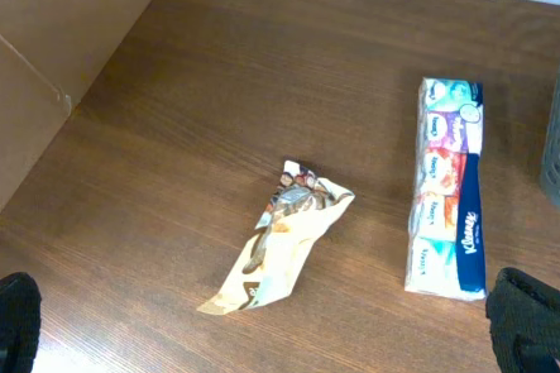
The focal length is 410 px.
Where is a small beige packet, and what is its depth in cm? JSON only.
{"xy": [310, 201], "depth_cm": 48.0}
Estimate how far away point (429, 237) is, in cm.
44.2
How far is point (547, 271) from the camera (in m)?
0.463
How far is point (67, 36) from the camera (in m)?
0.615
